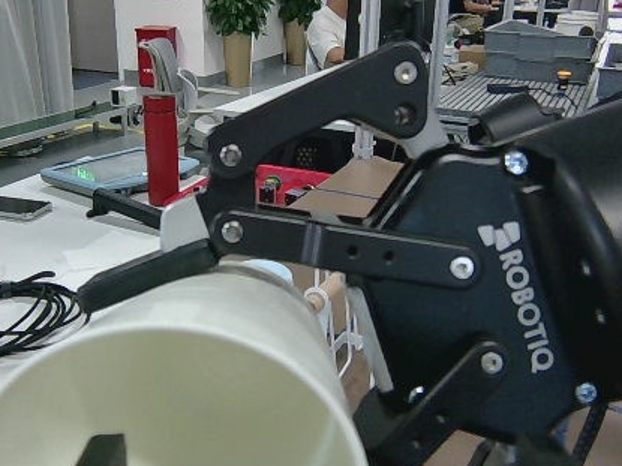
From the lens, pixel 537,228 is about 17.6 cm away.
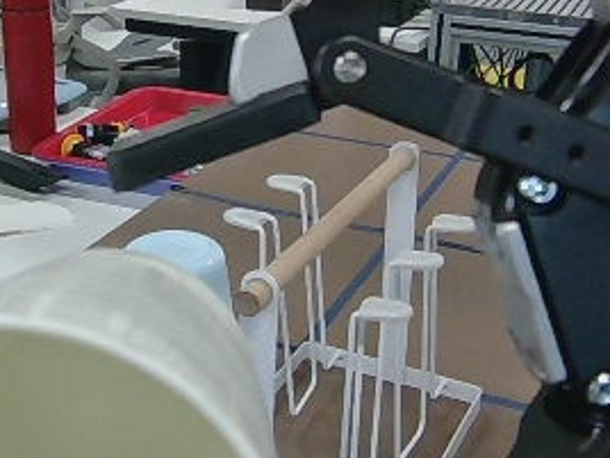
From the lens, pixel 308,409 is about 72.3 cm away.
